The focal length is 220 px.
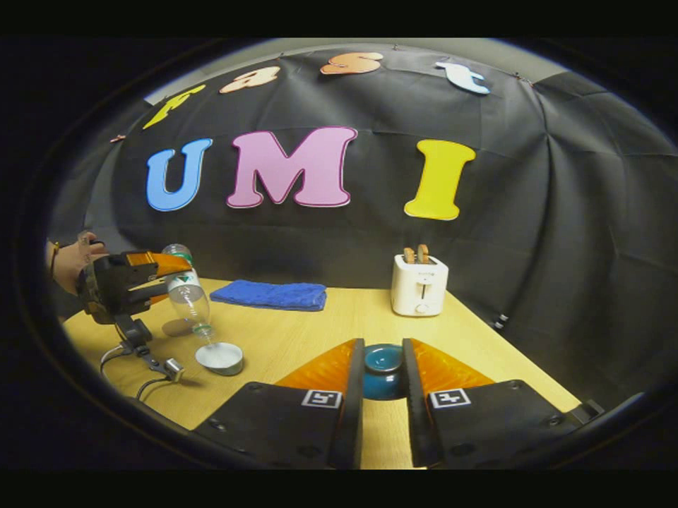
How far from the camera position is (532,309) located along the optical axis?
1.312 ft

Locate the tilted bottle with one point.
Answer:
(186, 296)

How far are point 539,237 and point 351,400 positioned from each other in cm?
73.3

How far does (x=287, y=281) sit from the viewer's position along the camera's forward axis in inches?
26.54

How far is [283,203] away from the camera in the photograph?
0.58 metres

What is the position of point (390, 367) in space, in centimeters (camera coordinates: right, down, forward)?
(2.7, 7.6, 10.6)

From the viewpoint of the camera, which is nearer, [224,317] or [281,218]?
[224,317]

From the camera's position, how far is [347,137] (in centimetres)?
48.8

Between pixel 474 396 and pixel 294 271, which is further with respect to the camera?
pixel 294 271

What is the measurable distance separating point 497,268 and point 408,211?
344 millimetres

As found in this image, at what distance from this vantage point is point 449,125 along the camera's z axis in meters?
0.42

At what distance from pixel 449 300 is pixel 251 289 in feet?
1.95

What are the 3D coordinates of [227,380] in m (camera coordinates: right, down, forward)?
(-0.193, 0.210, 0.231)

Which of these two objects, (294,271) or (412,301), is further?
(294,271)

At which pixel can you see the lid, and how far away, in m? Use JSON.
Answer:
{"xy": [382, 366], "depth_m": 0.108}

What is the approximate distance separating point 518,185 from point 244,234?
873 mm

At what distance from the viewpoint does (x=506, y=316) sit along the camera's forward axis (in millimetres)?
495

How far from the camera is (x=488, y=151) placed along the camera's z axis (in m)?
0.43

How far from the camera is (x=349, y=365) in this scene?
0.325 feet

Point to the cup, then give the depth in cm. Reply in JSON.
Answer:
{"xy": [219, 358], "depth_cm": 26.4}
